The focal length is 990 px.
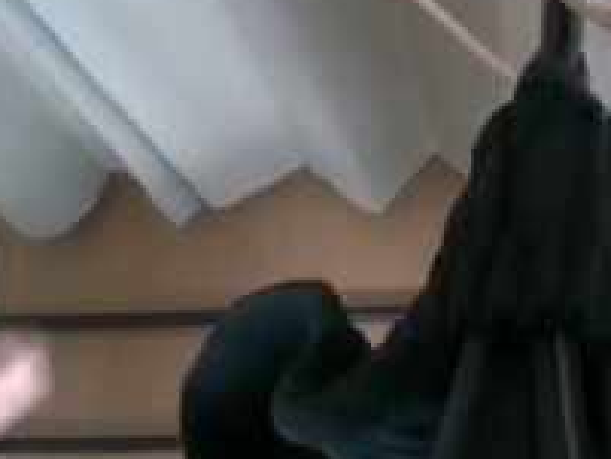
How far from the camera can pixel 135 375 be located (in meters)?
1.404

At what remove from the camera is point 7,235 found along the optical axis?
1508 millimetres

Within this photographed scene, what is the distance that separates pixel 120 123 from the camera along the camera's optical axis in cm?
112.2

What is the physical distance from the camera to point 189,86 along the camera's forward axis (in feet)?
3.657

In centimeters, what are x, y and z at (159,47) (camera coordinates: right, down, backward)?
(-13.5, -17.5, -102.8)

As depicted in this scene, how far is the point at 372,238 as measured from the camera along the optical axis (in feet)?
4.600

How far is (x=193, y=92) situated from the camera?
1.129 m

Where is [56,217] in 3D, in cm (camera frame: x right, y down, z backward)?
(-32.1, -1.4, -142.1)

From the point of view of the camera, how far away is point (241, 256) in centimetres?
143.1

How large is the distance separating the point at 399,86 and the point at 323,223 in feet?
1.072

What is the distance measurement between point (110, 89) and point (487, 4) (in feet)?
1.290

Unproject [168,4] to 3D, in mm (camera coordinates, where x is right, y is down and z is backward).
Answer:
(-120, -207, -983)

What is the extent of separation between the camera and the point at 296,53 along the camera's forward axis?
977 millimetres

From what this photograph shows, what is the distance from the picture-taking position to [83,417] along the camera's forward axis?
4.584 feet

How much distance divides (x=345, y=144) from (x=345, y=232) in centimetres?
27.2
